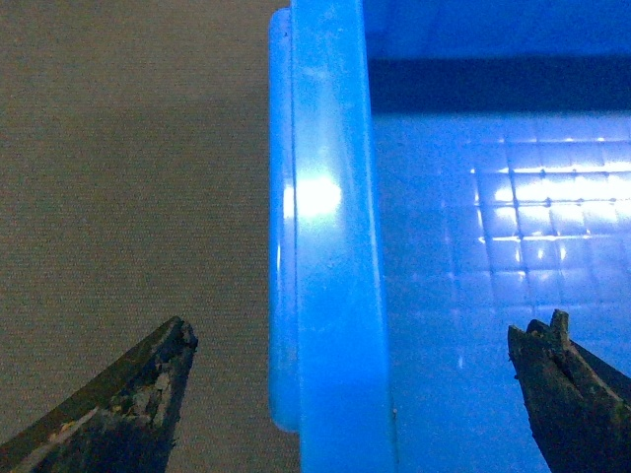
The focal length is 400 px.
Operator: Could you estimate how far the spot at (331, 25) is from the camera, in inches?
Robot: 3.4 in, roughly.
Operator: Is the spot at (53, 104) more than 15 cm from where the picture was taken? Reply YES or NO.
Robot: YES
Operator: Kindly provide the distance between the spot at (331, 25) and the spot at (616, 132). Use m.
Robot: About 0.261 m, straight-line.
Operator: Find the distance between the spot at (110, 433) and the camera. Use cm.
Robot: Roughly 6.8 cm.
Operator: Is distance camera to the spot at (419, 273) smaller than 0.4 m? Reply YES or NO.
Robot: YES
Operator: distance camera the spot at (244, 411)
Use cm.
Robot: It's 21.6 cm away.
